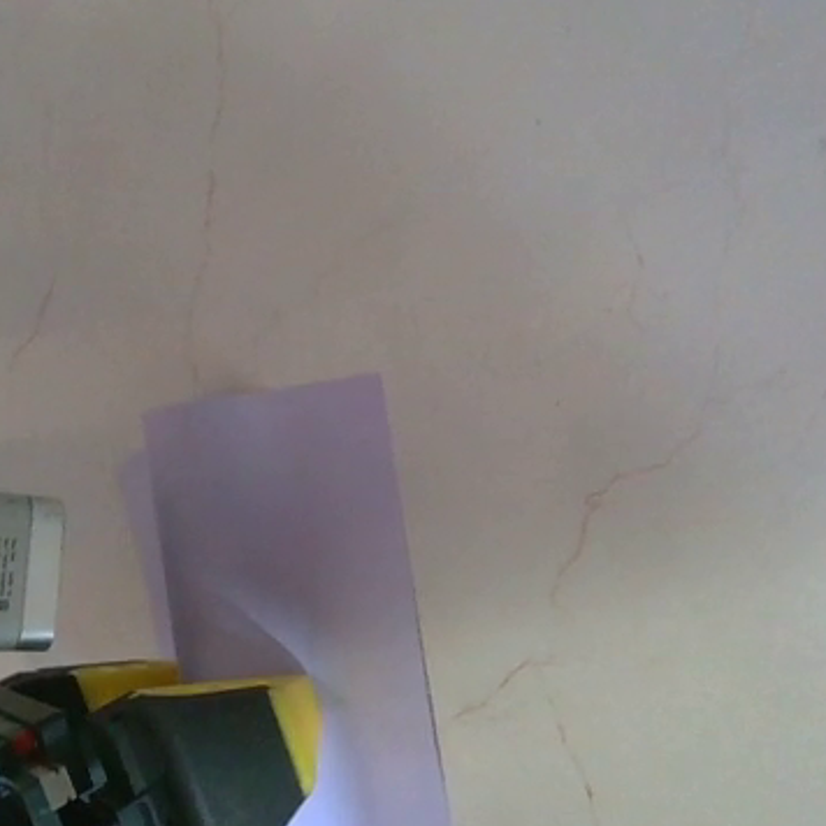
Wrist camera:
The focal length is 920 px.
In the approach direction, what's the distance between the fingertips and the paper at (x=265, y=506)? 20.3 cm
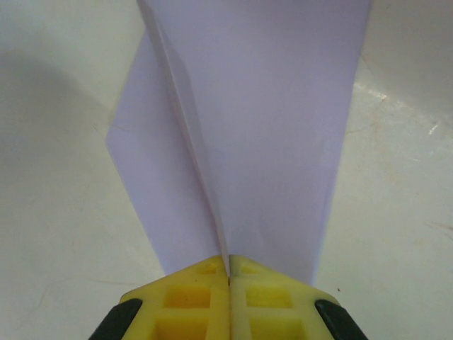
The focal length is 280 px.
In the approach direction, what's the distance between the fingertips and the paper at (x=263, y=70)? 4.8 cm
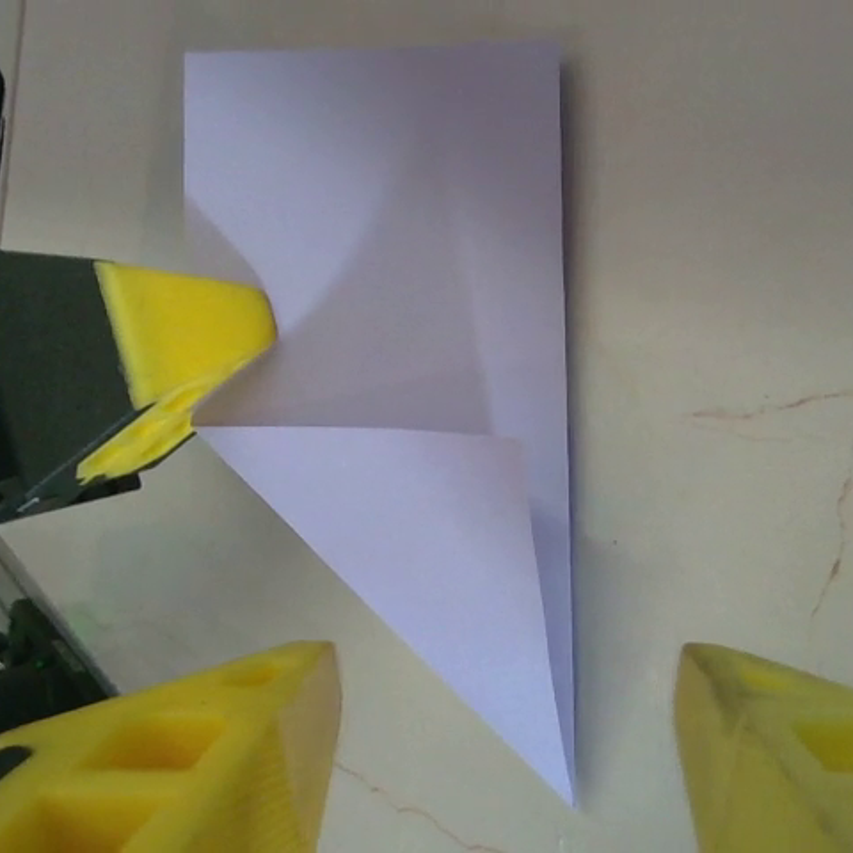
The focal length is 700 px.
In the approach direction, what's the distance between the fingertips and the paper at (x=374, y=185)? 13.1 cm
